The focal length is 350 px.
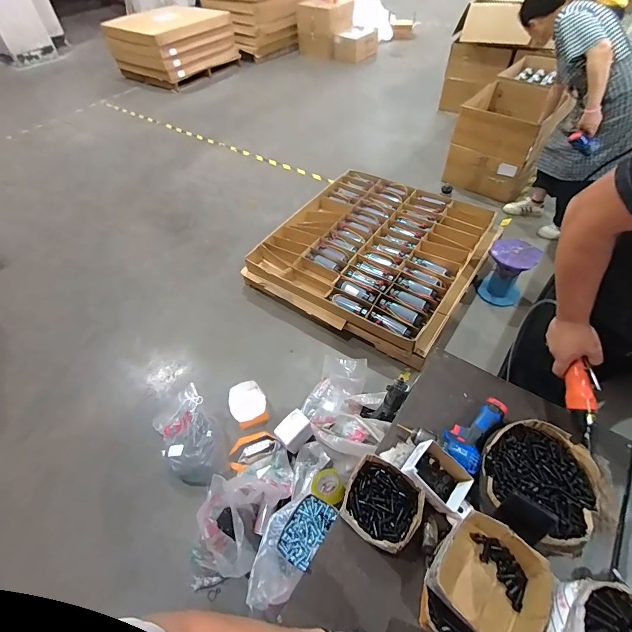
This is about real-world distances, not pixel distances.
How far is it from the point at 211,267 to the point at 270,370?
0.83m

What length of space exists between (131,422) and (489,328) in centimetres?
184.9

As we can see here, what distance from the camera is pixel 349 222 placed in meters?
2.09

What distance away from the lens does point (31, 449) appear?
1474 millimetres

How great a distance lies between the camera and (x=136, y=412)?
63.16 inches

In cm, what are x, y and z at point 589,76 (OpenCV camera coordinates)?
(124.5, -108.8, 160.6)

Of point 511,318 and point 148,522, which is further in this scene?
point 511,318

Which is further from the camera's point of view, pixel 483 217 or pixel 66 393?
pixel 483 217

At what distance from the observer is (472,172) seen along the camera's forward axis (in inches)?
95.46

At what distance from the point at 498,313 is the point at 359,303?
0.80 meters

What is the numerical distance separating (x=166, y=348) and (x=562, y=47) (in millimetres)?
2405

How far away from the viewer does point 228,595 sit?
117.5cm

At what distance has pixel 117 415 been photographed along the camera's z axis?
1591 mm

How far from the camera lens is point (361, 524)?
70.3 cm

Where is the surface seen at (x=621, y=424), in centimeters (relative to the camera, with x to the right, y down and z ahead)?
(86.9, 30.7, 100.5)

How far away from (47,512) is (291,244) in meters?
1.61

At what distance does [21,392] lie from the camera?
167.5cm

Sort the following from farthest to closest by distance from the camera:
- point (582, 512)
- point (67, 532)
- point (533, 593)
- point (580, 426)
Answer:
point (67, 532) → point (580, 426) → point (582, 512) → point (533, 593)

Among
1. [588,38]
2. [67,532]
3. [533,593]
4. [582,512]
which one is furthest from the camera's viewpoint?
[588,38]

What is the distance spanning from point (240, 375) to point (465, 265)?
1.30 meters

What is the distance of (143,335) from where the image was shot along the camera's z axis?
6.350 ft

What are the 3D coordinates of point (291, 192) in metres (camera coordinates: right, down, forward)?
(-0.175, -0.895, 2.564)

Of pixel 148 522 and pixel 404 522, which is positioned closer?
pixel 404 522
